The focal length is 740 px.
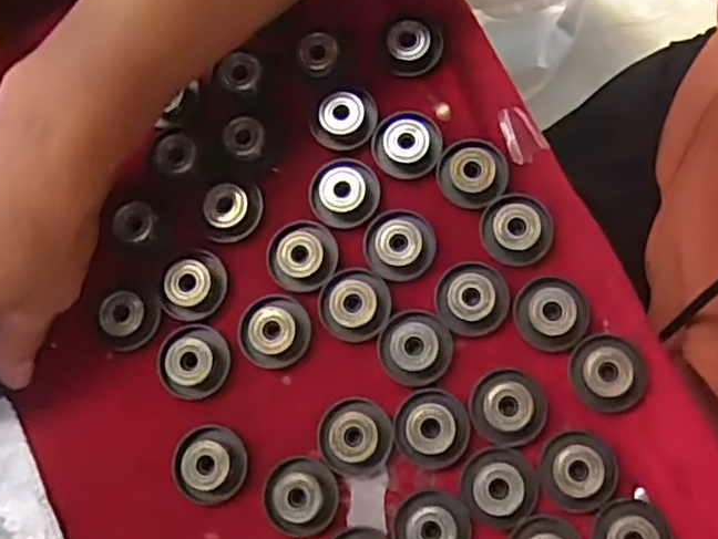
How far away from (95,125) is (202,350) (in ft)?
0.363

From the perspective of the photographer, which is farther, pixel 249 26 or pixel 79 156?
pixel 249 26

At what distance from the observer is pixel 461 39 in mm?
363

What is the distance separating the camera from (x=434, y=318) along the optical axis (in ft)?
1.101

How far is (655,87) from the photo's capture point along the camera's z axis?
469mm

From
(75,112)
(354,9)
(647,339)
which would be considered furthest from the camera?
(354,9)

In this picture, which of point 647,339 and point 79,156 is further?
point 647,339

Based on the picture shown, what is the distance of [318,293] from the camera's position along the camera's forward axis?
0.347 m

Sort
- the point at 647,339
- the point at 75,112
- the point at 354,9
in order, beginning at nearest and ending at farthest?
the point at 75,112 → the point at 647,339 → the point at 354,9

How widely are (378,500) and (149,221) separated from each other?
6.62 inches

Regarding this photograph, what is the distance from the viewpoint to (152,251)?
358 mm

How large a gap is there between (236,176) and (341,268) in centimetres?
6.8

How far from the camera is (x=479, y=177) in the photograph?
0.335 metres

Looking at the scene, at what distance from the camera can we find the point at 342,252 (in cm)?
34.8

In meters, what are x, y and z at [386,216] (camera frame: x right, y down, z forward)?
(0.013, -0.025, 0.347)

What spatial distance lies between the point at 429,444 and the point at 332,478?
0.047 metres

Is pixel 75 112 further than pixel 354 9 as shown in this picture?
No

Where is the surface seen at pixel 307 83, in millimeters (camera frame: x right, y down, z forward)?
(-25, -93, 365)

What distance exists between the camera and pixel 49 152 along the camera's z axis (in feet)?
0.946

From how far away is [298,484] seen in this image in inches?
12.86

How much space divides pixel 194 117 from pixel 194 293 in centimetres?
8.7

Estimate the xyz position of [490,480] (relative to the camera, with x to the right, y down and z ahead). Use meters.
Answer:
(0.057, 0.090, 0.318)

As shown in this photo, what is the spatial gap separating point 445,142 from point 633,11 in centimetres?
89.8
